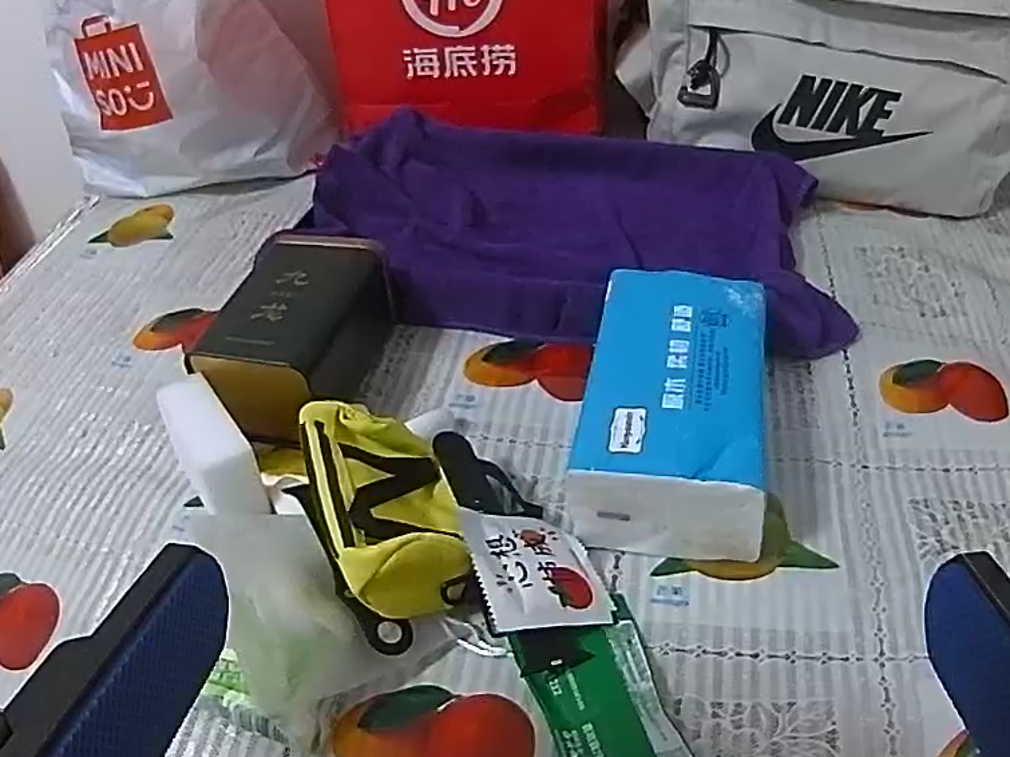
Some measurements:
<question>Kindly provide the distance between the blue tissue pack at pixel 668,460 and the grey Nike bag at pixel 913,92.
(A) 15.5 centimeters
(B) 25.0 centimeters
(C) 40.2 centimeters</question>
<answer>C</answer>
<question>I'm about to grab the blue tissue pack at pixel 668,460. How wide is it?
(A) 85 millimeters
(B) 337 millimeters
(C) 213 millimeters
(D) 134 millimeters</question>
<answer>A</answer>
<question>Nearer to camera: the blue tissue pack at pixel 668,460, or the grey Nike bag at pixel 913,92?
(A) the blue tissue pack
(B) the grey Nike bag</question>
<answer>A</answer>
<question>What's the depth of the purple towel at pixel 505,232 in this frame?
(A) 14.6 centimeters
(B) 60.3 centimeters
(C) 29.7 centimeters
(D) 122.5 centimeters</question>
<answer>B</answer>
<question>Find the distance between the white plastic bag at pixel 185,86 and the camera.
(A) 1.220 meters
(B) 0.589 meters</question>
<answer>B</answer>
